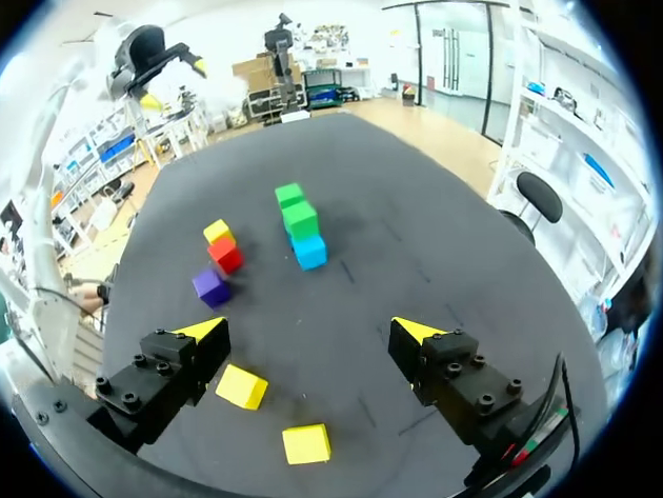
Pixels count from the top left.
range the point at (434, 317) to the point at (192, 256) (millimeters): 325
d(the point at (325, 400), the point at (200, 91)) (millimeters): 4176
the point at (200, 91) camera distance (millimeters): 2494
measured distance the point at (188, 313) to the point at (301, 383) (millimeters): 158
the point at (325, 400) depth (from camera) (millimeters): 162
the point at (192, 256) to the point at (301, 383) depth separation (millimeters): 108
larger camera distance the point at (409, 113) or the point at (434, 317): point at (409, 113)
